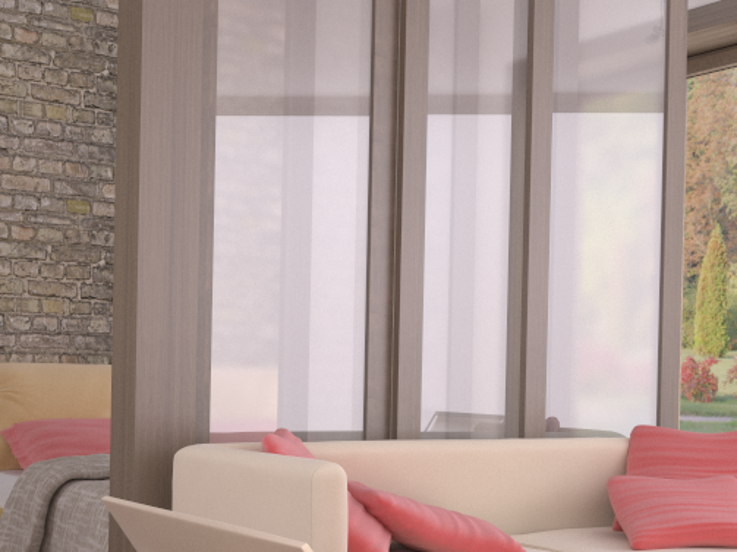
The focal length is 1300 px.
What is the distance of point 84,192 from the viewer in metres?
6.91

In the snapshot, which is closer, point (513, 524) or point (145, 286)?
point (145, 286)

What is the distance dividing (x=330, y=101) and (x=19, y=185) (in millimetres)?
2747

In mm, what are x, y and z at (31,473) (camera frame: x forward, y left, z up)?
(5439, 1410, -829)

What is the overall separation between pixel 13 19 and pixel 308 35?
2810 mm

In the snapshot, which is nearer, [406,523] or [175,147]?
[406,523]

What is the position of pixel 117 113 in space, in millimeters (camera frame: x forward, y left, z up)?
(4189, 789, 508)

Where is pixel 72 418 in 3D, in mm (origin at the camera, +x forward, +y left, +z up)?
(6458, 1466, -707)

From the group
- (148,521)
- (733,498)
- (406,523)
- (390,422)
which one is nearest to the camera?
(148,521)

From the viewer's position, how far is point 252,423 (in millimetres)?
4307

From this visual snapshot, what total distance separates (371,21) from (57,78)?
9.03ft

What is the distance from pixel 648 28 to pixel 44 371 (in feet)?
11.1

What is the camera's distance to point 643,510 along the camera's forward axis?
4.18 meters

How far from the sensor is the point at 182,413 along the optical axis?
4041 mm

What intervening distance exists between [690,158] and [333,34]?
10.6 ft

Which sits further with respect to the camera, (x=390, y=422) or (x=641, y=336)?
(x=641, y=336)

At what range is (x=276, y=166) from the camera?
440cm

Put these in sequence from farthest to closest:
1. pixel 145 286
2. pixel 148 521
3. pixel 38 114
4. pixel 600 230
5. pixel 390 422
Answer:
1. pixel 38 114
2. pixel 600 230
3. pixel 390 422
4. pixel 145 286
5. pixel 148 521

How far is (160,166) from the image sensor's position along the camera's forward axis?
13.3ft

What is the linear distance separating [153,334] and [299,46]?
1.15 meters

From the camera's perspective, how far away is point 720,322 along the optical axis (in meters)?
6.90

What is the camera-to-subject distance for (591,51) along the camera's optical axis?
199 inches

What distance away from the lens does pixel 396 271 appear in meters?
4.61
